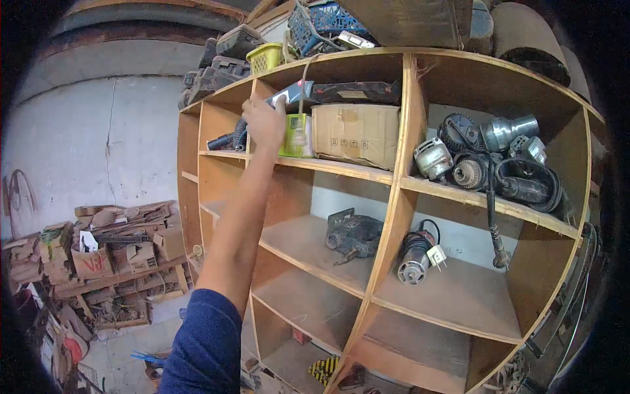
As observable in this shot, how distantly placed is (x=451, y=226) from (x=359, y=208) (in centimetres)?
32.0

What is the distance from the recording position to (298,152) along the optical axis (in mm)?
510

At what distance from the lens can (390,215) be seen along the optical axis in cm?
31.4

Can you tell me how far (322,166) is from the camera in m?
0.375

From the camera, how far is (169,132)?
6.202 feet

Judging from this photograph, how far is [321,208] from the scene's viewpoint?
75.6cm

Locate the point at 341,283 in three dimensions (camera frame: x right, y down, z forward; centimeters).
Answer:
(7.2, 16.7, 40.6)

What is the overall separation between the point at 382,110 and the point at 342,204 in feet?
1.333

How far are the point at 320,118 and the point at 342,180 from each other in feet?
0.971

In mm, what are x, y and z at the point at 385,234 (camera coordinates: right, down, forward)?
(133, 49, 325)

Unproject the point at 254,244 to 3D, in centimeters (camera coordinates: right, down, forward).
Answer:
(-8.0, 5.8, 29.4)

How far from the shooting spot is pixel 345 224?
0.534 meters

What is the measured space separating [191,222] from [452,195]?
1.283m

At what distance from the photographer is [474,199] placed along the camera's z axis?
0.220m

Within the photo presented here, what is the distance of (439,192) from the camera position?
10.05 inches

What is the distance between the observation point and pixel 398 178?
29.5cm

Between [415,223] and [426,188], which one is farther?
[415,223]

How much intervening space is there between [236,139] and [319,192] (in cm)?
36.8

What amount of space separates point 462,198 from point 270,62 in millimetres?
566
